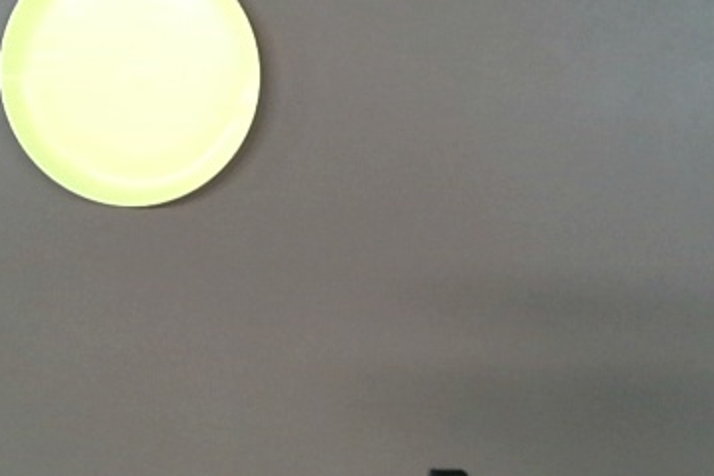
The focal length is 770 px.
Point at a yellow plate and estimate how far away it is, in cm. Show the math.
Location: (129, 62)
Opposite edges: (0, 73), (258, 73)
Size in pixels = 258 - 0 = 258 px
True size ≈ 18.5 cm
Distance = focal length × true size / size in pixels = 770 × 18.5 / 258 = 55.2 cm
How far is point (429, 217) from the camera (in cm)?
55.8
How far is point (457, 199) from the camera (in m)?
0.556
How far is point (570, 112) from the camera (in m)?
0.545
